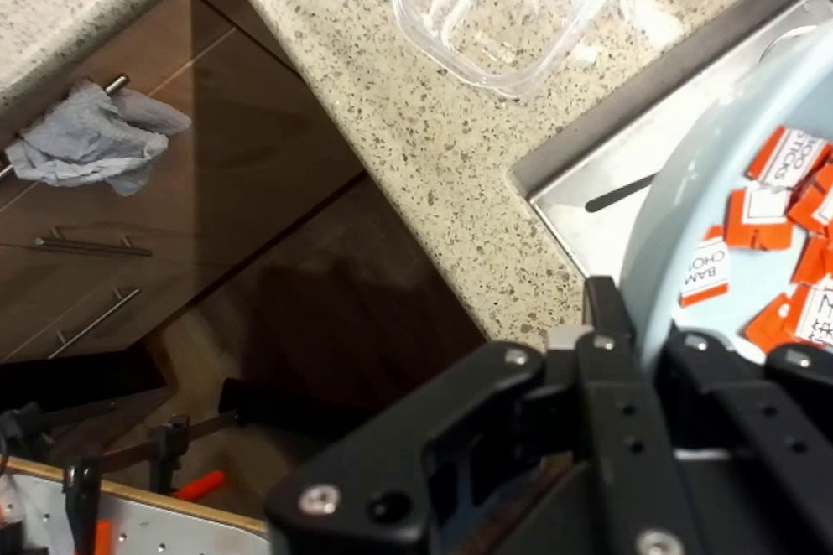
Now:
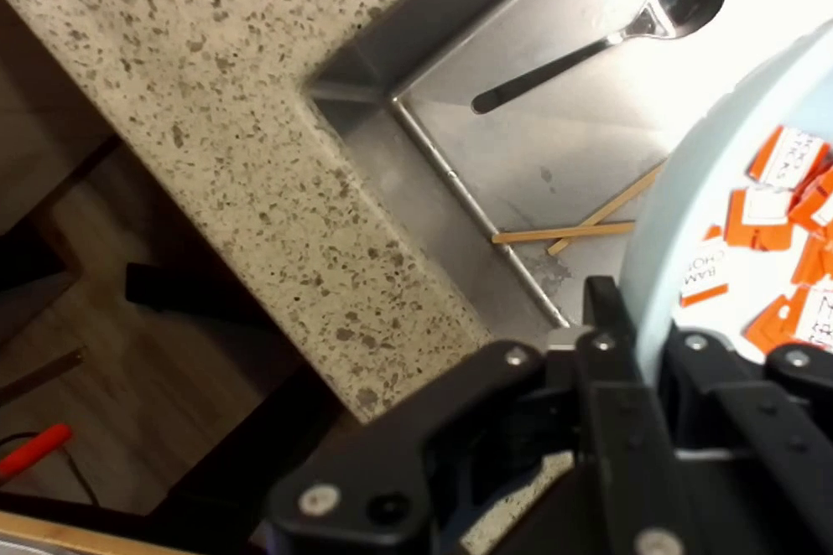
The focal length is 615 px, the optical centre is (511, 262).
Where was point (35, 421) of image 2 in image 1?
hidden
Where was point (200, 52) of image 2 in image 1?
[451, 150]
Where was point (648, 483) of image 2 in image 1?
on the gripper
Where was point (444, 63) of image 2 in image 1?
[566, 179]
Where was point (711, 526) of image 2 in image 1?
on the gripper
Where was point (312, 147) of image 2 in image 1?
[515, 206]
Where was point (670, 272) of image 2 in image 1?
moved
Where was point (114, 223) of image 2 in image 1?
[215, 344]
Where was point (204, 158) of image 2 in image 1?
[445, 212]
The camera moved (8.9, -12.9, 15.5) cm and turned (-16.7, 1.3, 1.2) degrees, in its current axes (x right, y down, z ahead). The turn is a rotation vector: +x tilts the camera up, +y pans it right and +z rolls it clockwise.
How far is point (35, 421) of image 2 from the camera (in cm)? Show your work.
Match in image 1: hidden, so can't triangulate
Depth: about 136.2 cm
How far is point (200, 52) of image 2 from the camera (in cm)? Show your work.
Match in image 1: (451, 150)
Lens distortion: small
Without the rotation = (451, 150) rotated by (16.7, -1.3, -1.2) degrees = (425, -51)
Disparity in x = 425 - 200 = 225 px
Pixels from centre = 425 - 511 = -86 px
Depth = (focal length * move right - pixels from centre * move ahead) / disparity = (615 * 8.9 - (-86) * 15.5) / 225 = (5473.5 - (-1333)) / 225 = 6806.5 / 225 = 30.3 cm
